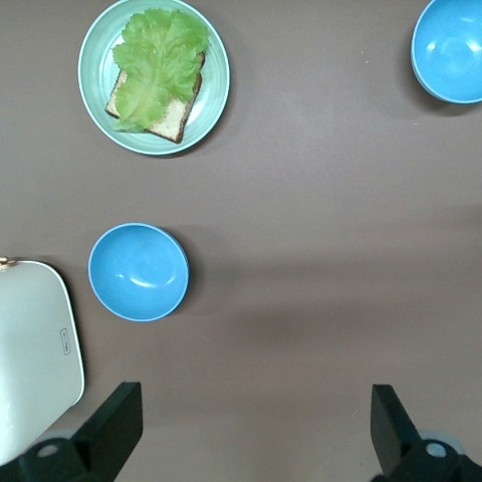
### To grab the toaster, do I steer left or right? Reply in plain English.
Left, I think.

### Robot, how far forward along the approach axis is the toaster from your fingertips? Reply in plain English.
Still 28.5 cm.

